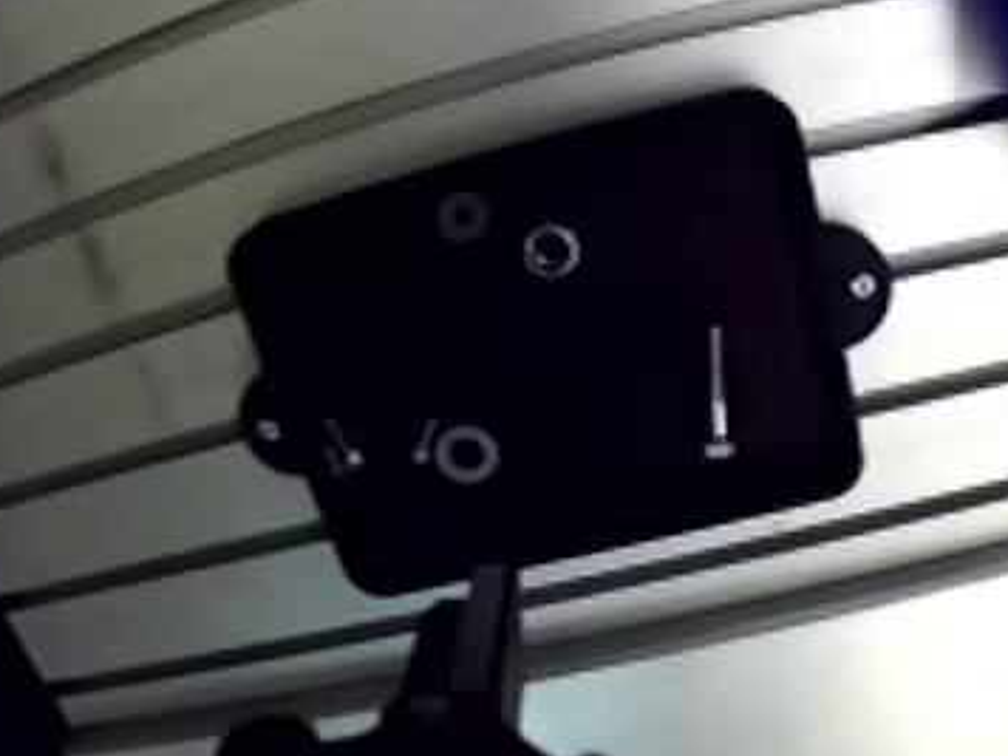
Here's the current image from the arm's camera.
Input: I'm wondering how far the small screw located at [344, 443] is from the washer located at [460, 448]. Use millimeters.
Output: 43 millimetres.
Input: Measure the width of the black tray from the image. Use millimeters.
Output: 150 millimetres.
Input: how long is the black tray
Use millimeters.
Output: 220 millimetres.
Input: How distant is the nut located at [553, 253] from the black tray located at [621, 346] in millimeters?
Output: 41 millimetres.
